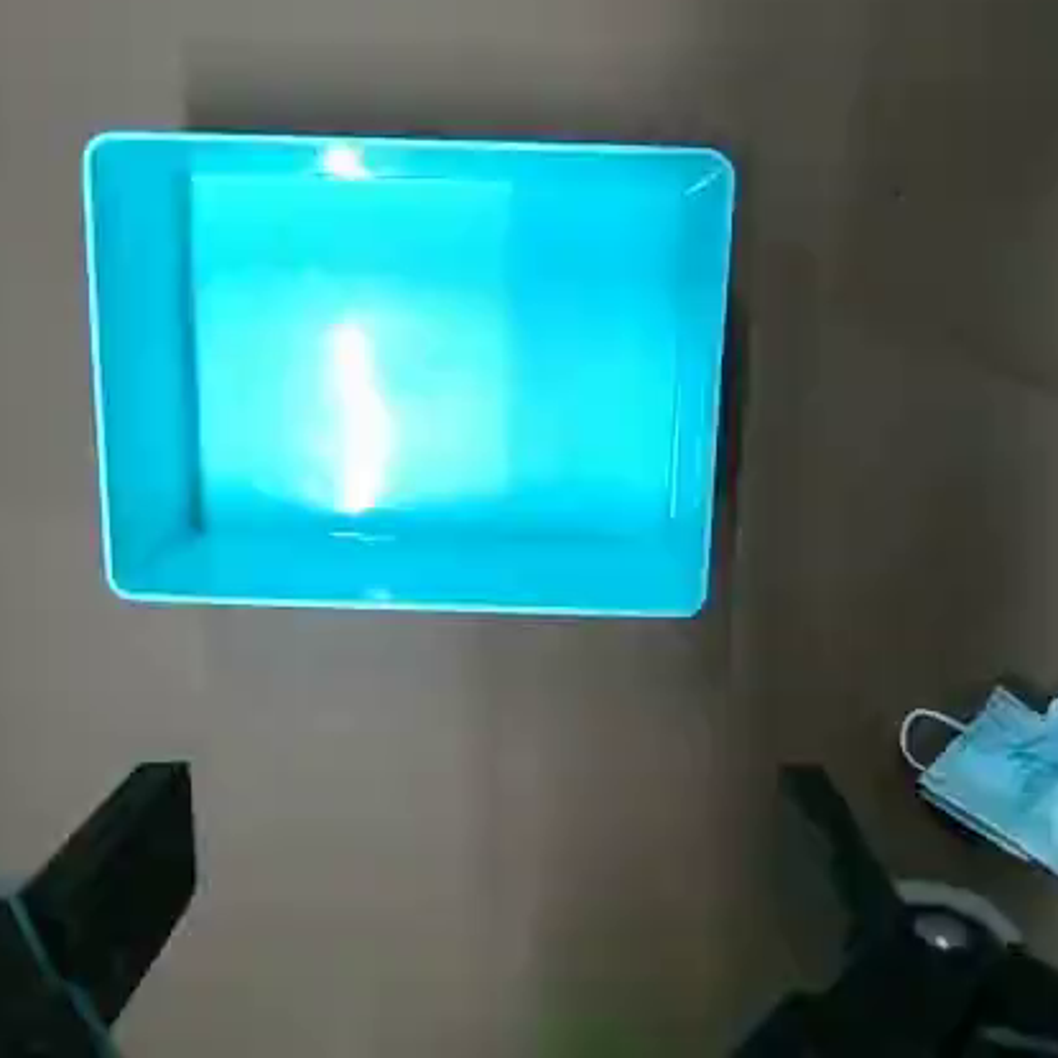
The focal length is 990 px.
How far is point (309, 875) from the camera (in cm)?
67.1
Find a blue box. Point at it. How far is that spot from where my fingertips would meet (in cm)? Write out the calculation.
Where the fingertips would meet: pixel (490, 781), depth ≈ 15.6 cm
Blue box: pixel (411, 370), depth ≈ 60.5 cm
Forward = object depth - fingertip depth = 60.5 - 15.6 = 44.9 cm
Right of the fingertips ≈ -7.1 cm
Down from the fingertips ≈ -10.5 cm
Total distance = √(forward² + right² + down²) = √(44.9² + (-7.1)² + (-10.5)²) = 46.7 cm
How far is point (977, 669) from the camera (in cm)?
64.4
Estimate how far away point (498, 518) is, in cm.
62.2
